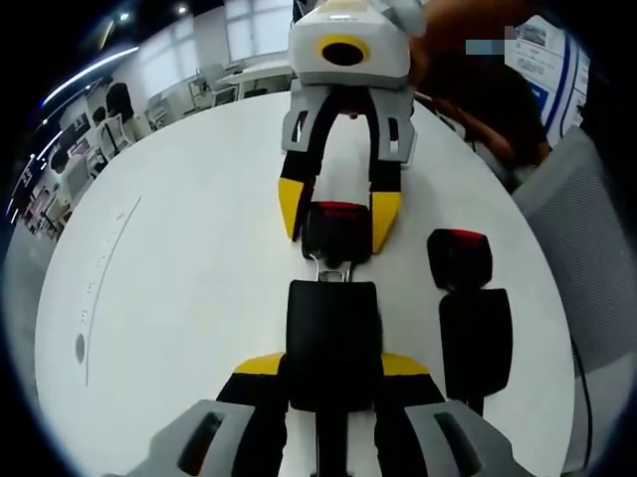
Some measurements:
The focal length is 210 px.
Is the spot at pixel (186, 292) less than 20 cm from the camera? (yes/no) yes
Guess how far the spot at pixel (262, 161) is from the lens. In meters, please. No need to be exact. ~0.24 m
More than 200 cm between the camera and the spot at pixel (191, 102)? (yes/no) yes
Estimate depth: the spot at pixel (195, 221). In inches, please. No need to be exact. ~8 in
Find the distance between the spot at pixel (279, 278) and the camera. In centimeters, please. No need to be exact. ~15 cm
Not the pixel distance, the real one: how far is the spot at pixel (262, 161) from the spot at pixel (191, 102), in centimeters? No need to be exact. ~443 cm
